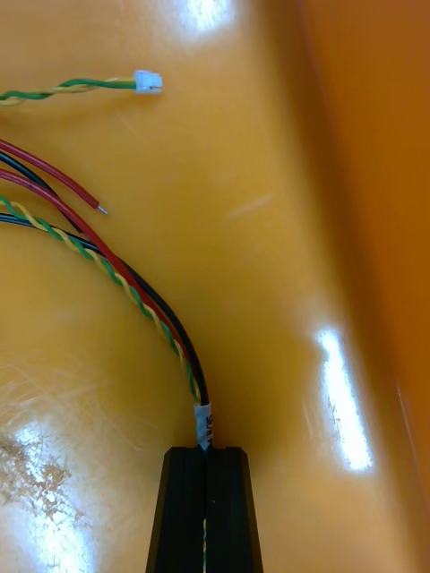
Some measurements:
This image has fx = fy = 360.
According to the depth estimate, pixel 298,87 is 7.9cm from the camera.
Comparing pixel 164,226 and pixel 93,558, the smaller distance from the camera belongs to pixel 164,226.
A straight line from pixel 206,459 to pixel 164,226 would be 6.3cm long.
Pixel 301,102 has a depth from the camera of 8.0cm.
